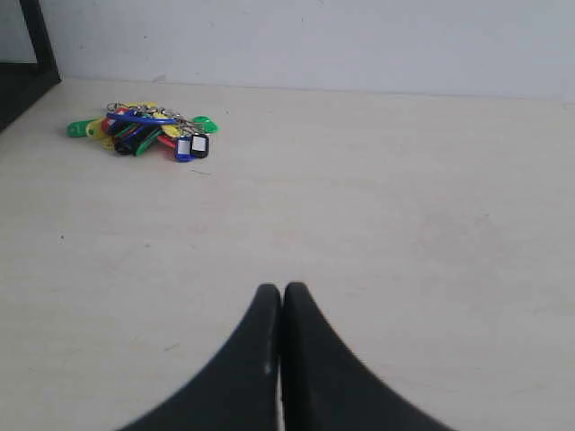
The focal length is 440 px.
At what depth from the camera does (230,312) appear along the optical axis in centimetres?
32.6

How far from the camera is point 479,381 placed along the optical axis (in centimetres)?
28.6

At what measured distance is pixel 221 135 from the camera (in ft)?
1.790

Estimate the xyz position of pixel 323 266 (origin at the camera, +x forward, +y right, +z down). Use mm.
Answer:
(366, 31, 57)

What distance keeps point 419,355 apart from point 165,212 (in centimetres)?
25.4

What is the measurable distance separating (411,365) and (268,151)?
295mm

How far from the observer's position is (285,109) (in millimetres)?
608

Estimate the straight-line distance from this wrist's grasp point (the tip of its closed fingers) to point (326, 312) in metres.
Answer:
0.216

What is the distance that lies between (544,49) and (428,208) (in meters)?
0.342

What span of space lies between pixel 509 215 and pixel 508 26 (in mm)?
301

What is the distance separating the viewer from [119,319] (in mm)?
320

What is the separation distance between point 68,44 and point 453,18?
540 millimetres

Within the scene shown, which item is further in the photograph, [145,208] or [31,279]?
[145,208]

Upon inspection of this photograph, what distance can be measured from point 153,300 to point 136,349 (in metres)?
0.043

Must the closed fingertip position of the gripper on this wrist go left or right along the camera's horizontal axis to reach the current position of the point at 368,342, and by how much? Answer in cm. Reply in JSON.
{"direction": "right", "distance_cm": 5.8}

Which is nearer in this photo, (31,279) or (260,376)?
(260,376)

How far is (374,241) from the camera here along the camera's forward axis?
393 millimetres

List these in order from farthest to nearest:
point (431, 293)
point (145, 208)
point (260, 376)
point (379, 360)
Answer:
point (145, 208)
point (431, 293)
point (379, 360)
point (260, 376)

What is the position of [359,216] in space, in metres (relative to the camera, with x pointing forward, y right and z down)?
(0.419, 0.070, 0.018)

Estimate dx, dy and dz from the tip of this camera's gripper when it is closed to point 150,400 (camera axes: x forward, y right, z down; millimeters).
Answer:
(152, -82, 92)

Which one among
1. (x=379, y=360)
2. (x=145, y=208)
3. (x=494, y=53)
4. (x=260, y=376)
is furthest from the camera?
(x=494, y=53)

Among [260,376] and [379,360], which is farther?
[379,360]

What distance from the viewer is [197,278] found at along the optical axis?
13.89 inches

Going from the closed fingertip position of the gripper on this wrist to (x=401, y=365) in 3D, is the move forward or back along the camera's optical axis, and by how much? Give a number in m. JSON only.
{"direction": "forward", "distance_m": 0.173}

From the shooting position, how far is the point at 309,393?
0.069 m

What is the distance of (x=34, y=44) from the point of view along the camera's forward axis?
63.2cm

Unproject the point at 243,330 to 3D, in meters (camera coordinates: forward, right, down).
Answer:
(0.090, -0.009, 0.027)
